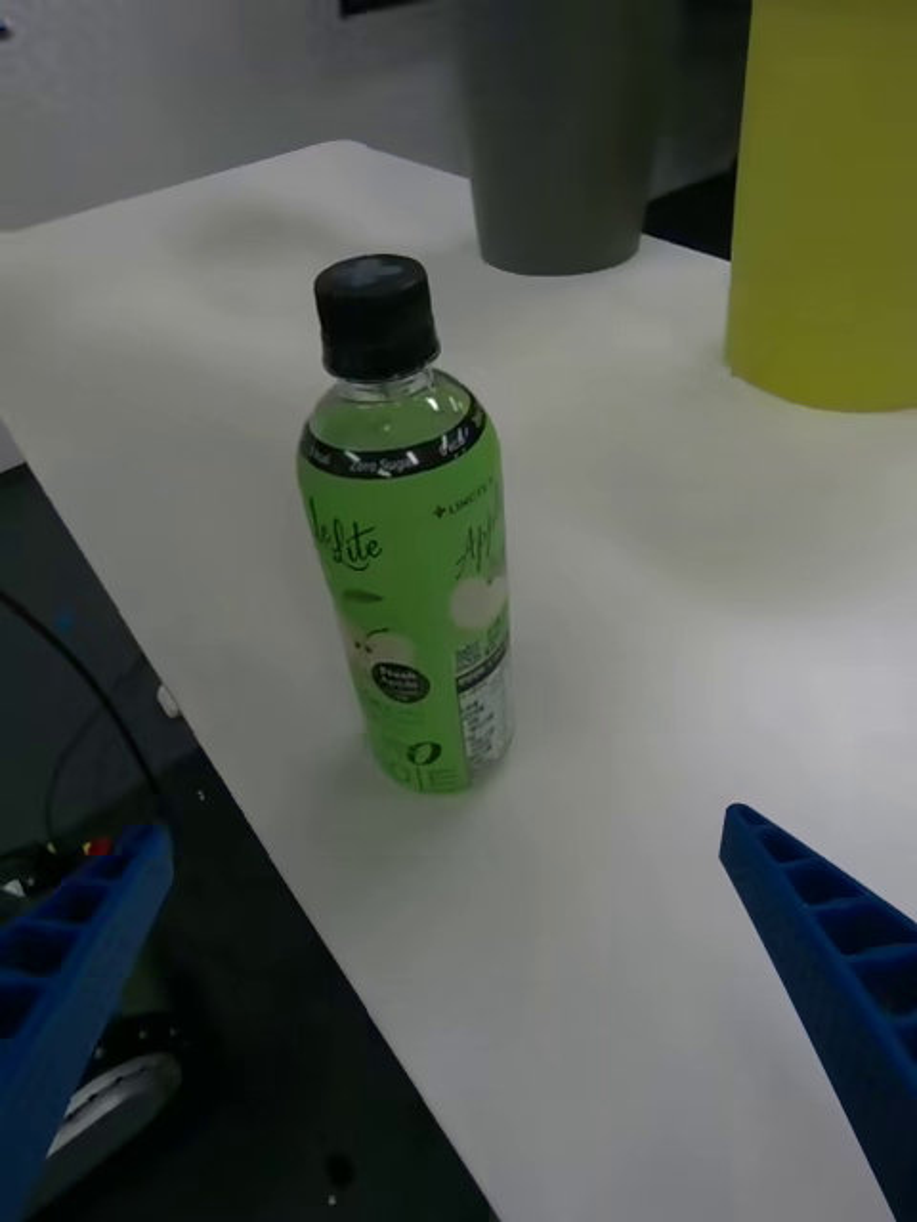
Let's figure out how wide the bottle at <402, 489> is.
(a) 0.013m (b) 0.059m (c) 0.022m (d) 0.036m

b

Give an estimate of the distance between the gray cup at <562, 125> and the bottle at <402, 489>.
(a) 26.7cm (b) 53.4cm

b

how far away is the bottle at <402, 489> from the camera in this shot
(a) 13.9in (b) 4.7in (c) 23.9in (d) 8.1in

d

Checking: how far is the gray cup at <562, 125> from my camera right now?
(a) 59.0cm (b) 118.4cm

a

